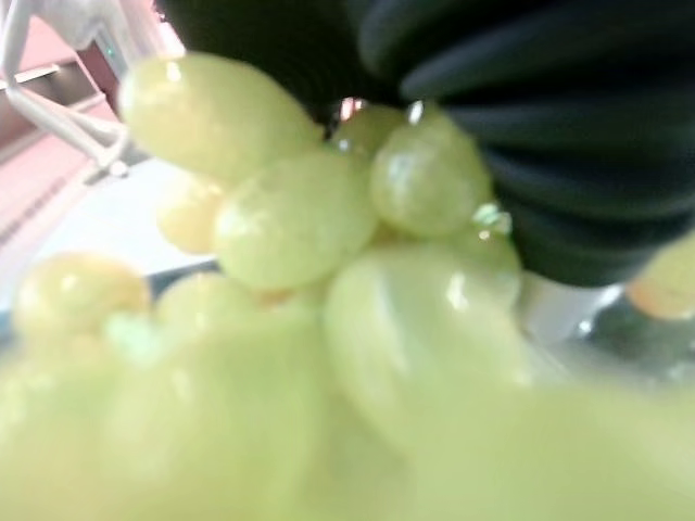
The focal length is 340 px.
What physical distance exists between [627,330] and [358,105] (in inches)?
4.55

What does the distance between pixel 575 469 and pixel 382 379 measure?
39mm

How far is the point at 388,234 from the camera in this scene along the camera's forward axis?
93mm

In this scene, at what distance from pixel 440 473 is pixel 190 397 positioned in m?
0.061

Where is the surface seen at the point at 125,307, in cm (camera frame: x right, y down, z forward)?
(-4.3, 0.5, 6.2)

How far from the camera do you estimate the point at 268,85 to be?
67 millimetres

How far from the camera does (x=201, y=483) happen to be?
5.7 centimetres

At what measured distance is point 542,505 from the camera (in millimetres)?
61

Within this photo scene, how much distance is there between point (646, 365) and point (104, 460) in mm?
145

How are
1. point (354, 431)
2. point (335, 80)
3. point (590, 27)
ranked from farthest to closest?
point (354, 431) > point (335, 80) > point (590, 27)

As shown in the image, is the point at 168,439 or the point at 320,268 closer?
the point at 168,439

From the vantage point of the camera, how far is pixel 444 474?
0.262 feet

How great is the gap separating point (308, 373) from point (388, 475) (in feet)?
0.113

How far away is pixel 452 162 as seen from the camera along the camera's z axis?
62 mm

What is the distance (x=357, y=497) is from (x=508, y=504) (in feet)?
0.122

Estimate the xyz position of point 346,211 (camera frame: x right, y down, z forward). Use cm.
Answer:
(-0.2, -1.4, 7.1)

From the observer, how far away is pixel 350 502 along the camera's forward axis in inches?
3.27

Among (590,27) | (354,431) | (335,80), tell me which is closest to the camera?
(590,27)

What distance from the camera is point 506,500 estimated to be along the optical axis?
0.064 m

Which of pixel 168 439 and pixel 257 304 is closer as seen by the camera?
pixel 168 439

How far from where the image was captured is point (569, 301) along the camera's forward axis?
8.1cm

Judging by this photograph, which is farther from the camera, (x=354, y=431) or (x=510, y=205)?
(x=354, y=431)

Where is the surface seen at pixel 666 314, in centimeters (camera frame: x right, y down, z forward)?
(10.1, 1.2, 10.9)
